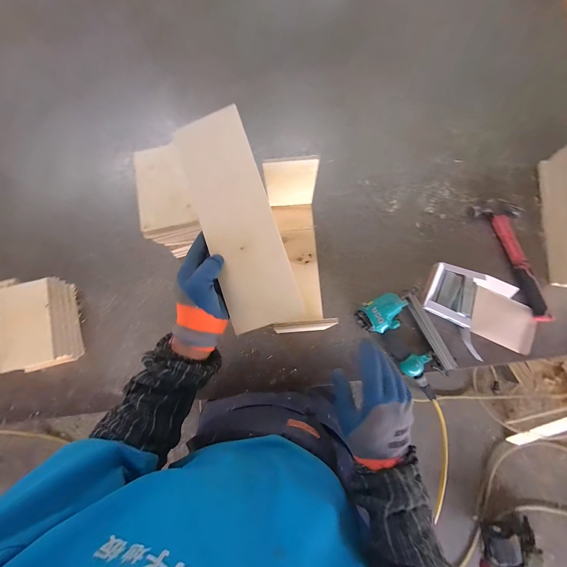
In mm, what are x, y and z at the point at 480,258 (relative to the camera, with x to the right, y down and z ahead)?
(505, -65, 646)

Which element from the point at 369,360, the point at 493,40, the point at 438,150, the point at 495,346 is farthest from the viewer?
the point at 493,40

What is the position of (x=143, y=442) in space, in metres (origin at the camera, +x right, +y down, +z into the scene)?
(-0.189, 0.213, 0.339)

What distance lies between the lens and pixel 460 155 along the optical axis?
731mm

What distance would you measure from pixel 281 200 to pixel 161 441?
55.1 cm

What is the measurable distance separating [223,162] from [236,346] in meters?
0.424

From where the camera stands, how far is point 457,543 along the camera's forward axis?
120.7cm

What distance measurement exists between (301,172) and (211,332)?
1.274ft

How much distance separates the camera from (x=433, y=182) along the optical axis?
712 millimetres

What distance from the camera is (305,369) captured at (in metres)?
0.634

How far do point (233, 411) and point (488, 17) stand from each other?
143.2cm

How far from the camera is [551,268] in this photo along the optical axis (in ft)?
2.170

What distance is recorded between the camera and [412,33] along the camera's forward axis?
881 millimetres

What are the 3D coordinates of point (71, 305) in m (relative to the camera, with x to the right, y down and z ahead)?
(-0.526, 0.054, 0.623)

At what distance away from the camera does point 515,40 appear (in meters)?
0.815

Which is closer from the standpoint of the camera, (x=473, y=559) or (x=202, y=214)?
(x=202, y=214)

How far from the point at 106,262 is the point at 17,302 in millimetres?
195

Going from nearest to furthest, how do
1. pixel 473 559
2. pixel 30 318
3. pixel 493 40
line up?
pixel 30 318, pixel 493 40, pixel 473 559

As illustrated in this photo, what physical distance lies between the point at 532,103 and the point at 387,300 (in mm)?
820

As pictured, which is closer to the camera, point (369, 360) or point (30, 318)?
point (369, 360)

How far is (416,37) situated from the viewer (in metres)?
0.878

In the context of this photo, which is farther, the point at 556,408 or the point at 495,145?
the point at 556,408

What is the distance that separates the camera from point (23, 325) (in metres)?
0.547
